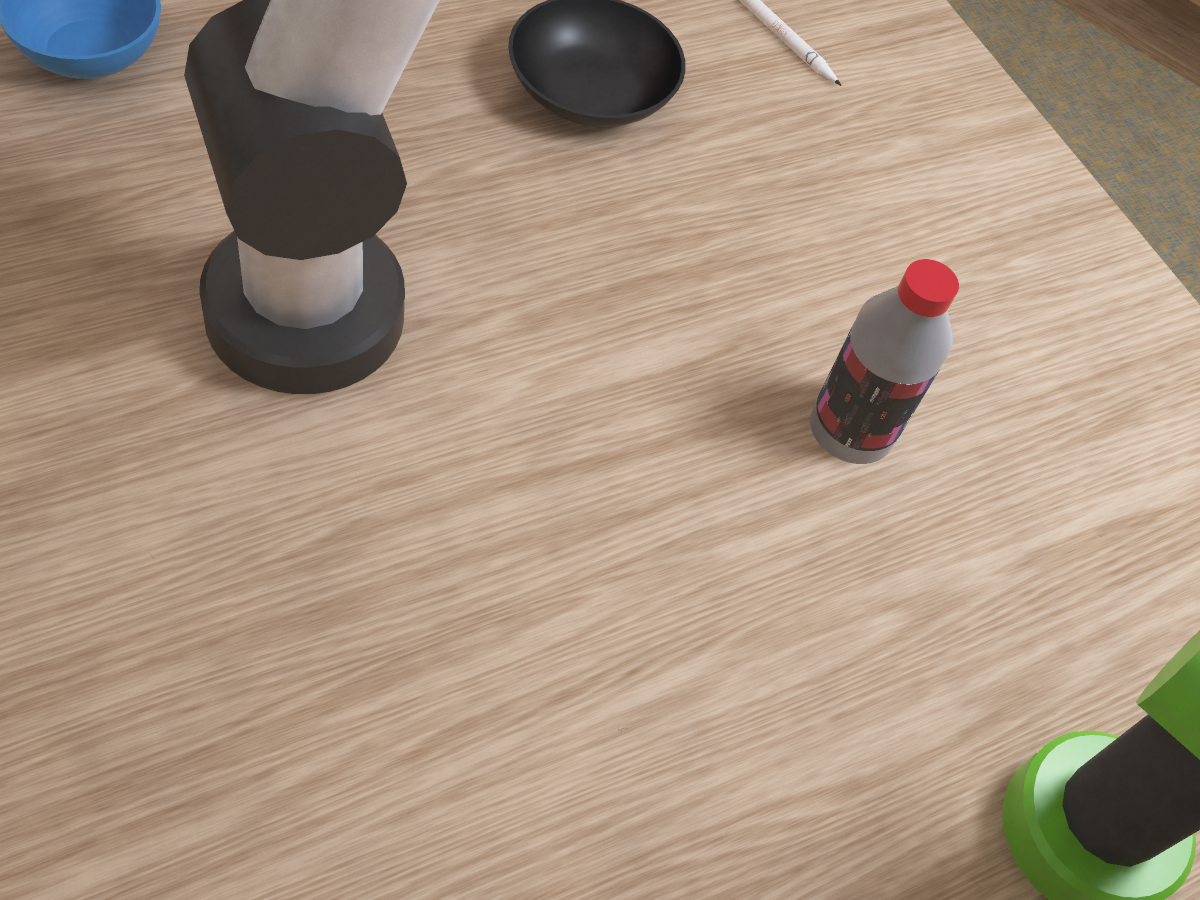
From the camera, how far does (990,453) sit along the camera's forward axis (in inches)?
33.62

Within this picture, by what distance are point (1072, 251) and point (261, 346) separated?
570 millimetres

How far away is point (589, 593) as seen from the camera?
2.490ft

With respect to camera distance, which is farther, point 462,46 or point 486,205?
point 462,46

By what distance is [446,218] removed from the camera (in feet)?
2.933

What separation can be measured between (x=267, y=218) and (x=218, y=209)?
212mm

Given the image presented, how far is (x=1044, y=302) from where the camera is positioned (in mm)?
932

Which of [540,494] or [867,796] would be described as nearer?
[867,796]

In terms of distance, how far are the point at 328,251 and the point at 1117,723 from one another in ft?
1.674

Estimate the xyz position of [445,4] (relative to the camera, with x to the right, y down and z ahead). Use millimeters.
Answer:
(-115, -333, 1008)

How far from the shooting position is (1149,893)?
0.674 meters

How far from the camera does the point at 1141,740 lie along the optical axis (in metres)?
0.625

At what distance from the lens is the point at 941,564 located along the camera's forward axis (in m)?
0.803

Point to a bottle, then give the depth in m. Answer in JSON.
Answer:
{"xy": [886, 365], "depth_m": 0.754}

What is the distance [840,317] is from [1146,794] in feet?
1.247

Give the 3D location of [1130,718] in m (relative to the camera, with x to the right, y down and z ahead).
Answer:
(0.301, 0.152, 0.766)

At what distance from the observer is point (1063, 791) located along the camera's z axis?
2.288 ft
